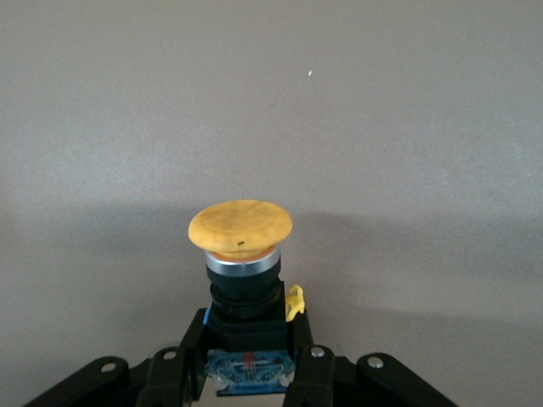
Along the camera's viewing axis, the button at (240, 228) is 120 millimetres out.
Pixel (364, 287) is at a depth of 190 millimetres.
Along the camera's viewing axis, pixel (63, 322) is 223 millimetres out.
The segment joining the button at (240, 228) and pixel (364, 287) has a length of 103 millimetres.
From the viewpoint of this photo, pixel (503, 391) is 179 millimetres away.
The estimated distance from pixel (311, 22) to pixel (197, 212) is 133 millimetres.
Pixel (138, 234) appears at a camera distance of 212 millimetres.
